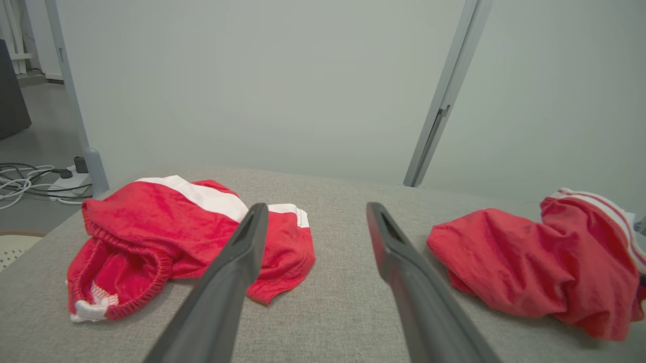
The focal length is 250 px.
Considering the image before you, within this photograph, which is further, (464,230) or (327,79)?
(327,79)

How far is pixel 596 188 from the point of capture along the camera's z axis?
2.718 ft

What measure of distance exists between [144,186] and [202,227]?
0.071 metres

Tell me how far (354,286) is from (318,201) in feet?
0.513

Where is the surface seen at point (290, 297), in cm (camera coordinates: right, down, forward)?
(-2.8, 11.1, 22.4)

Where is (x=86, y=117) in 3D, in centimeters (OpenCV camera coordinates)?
(-63.6, -15.3, 65.4)

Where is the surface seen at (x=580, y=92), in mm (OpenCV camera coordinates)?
(753, -238, 689)

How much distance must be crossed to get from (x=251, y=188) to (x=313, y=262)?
0.182 meters

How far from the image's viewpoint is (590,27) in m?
0.614

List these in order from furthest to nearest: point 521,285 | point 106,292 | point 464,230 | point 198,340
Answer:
point 464,230 > point 521,285 > point 106,292 > point 198,340

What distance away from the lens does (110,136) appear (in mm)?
682

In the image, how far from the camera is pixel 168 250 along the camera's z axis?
21.4 cm

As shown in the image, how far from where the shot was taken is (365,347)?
7.68 inches

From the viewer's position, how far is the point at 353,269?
0.261m

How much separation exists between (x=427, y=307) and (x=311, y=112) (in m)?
0.652

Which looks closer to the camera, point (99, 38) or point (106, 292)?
point (106, 292)

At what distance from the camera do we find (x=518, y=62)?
655 millimetres

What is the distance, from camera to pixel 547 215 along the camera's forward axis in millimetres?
274

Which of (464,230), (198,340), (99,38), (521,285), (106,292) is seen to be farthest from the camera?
(99,38)

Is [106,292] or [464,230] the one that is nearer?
[106,292]

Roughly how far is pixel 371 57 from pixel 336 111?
0.519 ft

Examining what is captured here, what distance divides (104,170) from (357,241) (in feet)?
2.691

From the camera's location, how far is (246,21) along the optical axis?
572 mm
